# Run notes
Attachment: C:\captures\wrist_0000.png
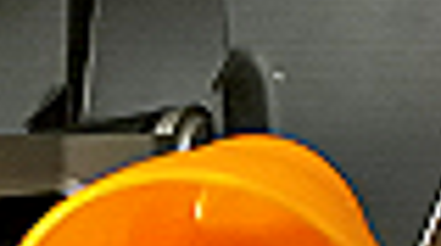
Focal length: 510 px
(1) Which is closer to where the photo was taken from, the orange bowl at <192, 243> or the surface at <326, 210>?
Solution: When the orange bowl at <192, 243> and the surface at <326, 210> are compared by distance to the camera, the closer is the surface at <326, 210>.
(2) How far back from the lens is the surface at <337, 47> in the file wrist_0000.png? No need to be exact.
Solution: The distance between the lens and the surface at <337, 47> in the file wrist_0000.png is 43 cm.
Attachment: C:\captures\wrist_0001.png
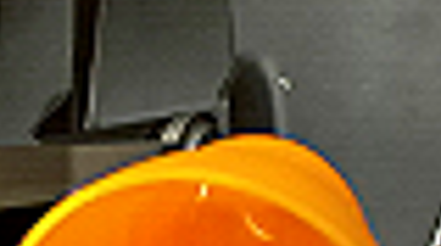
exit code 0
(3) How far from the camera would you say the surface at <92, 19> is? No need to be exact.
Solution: By my estimate, the surface at <92, 19> is 60 cm from the camera.
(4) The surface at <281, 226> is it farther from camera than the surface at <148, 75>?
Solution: No.
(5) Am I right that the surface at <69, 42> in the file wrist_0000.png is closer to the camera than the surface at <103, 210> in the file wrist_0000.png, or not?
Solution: No.
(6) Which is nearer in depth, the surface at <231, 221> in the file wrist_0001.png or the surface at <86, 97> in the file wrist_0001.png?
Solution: When the surface at <231, 221> in the file wrist_0001.png and the surface at <86, 97> in the file wrist_0001.png are compared by distance to the camera, the closer is the surface at <231, 221> in the file wrist_0001.png.
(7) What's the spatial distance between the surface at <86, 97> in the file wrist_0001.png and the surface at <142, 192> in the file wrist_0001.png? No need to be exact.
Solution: The surface at <142, 192> in the file wrist_0001.png lies at a distance from the surface at <86, 97> in the file wrist_0001.png of about 46 cm.
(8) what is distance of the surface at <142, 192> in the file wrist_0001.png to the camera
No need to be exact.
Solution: From where the picture was taken, the surface at <142, 192> in the file wrist_0001.png is about 14 cm away.
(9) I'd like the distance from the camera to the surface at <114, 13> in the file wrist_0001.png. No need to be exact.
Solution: Along the camera's viewing axis, the surface at <114, 13> in the file wrist_0001.png is 60 cm out.
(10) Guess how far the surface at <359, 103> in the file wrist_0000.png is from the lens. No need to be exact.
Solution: Seen from the camera, the surface at <359, 103> in the file wrist_0000.png lies at a depth of 41 cm.
